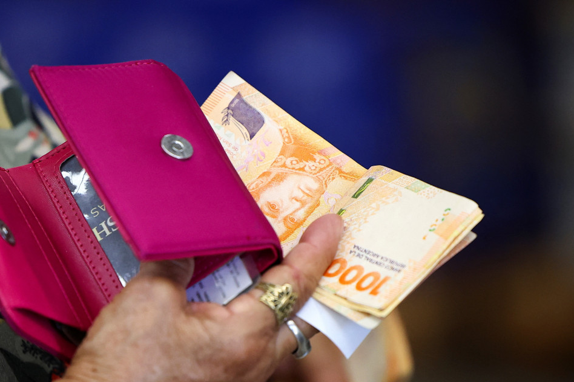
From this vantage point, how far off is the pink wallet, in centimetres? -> 29.6 centimetres.
